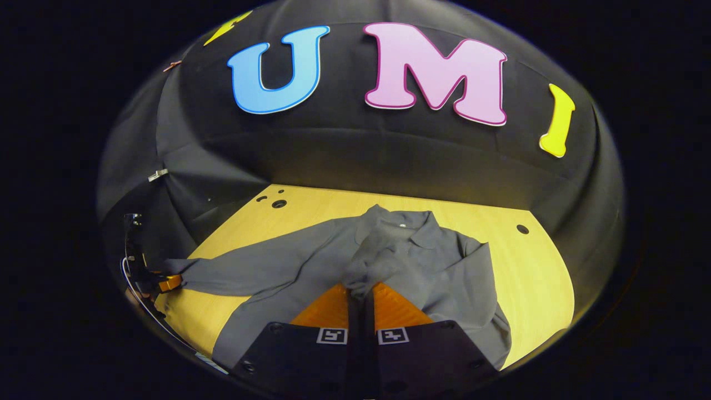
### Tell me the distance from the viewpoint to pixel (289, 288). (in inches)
11.2 in

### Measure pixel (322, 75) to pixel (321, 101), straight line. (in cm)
7.8 cm

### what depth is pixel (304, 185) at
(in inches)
24.9 in

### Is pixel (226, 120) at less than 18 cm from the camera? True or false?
false

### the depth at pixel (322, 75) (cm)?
30.8 cm

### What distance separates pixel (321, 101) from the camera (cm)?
36.1 cm

